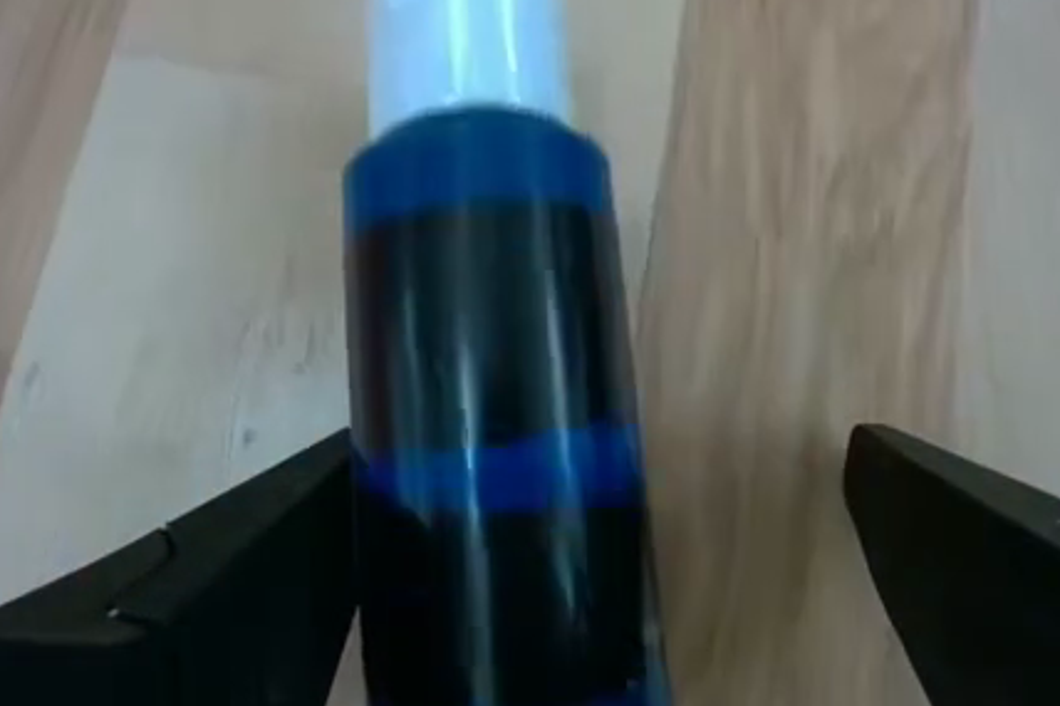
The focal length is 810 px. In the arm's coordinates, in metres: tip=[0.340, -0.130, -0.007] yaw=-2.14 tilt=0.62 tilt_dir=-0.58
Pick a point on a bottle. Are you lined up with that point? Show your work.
Bottle: pixel (516, 679)
Spot straight below the gripper: (626, 467)
Error right in the image ≈ -0.013 m
Error up in the image ≈ -0.022 m
Image right, in the arm's axes = (cos(yaw), sin(yaw)) = (cos(-2.14), sin(-2.14)) = (-0.539, -0.842)
Image up, in the arm's axes = (-sin(yaw), cos(yaw)) = (0.842, -0.539)
Move = error right × image right + error up × image up = -0.013 × (-0.539, -0.842) + (-0.022) × (0.842, -0.539) = (-0.012, 0.023) m
New position = tip + move = (0.340, -0.130) + (-0.012, 0.023) = (0.328, -0.107) m
Length of the move = √((-0.012)² + 0.023²) = 0.026 m
Lined up (within 0.02 m)? 0.026 ≥ 0.02, so no
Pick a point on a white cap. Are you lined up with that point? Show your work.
White cap: pixel (466, 1)
Spot straight below the gripper: (626, 467)
Error right in the image ≈ -0.019 m
Error up in the image ≈ 0.051 m
Image right, in the arm's axes = (cos(yaw), sin(yaw)) = (cos(-2.14), sin(-2.14)) = (-0.539, -0.842)
Image up, in the arm's axes = (-sin(yaw), cos(yaw)) = (0.842, -0.539)
Move = error right × image right + error up × image up = -0.019 × (-0.539, -0.842) + 0.051 × (0.842, -0.539) = (0.053, -0.011) m
New position = tip + move = (0.340, -0.130) + (0.053, -0.011) = (0.393, -0.141) m
Length of the move = √(0.053² + (-0.011)²) = 0.054 m
Lined up (within 0.02 m)? 0.054 ≥ 0.02, so no
